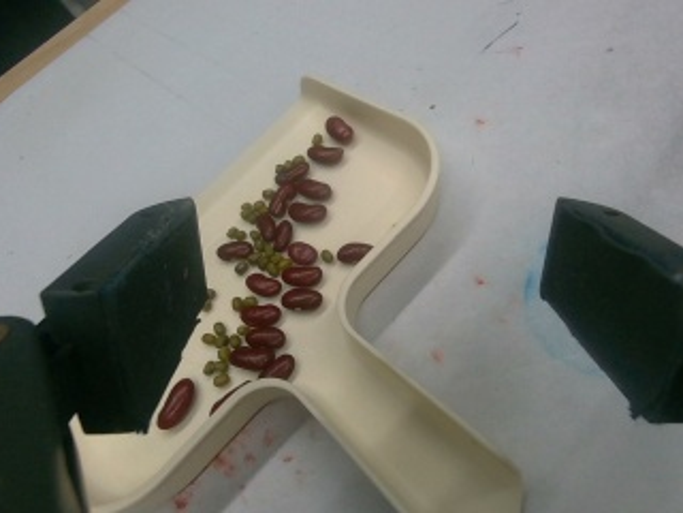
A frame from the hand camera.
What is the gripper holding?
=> Nothing
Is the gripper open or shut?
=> Open
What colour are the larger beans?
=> The larger beans are dark red.
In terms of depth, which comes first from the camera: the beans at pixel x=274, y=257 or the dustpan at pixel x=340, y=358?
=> the dustpan
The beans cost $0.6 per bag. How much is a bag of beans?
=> $0.6
